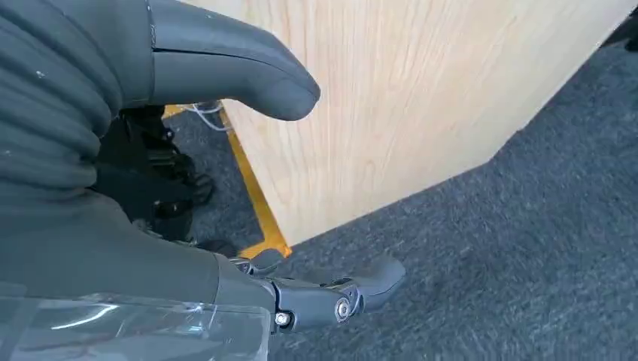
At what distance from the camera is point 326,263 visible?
73.3cm

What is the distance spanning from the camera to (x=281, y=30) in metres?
0.25

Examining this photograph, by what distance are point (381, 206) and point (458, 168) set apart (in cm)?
20.8

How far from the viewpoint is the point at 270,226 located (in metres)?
0.79

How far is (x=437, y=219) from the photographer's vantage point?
78.0 centimetres

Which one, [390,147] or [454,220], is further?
[454,220]

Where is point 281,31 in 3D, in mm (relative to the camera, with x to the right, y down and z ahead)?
(-30, -117, 252)

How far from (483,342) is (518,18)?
2.016 feet

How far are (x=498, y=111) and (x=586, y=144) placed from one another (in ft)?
1.70

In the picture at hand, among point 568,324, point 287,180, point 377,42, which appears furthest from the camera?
point 568,324

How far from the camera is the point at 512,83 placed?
0.51 m

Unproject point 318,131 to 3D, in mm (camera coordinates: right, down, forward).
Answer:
(-1, -62, 393)

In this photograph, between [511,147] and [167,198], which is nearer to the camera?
[167,198]

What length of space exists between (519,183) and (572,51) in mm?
409

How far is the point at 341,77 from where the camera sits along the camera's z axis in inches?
12.81

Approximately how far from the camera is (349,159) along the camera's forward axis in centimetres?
49.1

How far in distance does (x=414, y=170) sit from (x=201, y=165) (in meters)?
0.54

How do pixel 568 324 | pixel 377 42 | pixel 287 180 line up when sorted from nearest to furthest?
pixel 377 42 → pixel 287 180 → pixel 568 324

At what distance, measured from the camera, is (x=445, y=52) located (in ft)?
1.19

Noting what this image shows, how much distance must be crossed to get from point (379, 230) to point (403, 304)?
16.8 cm

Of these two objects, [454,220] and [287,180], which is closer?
[287,180]

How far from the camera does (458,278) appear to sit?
72.5 cm

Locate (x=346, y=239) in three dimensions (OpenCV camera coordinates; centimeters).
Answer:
(6.2, 13.1, 75.3)
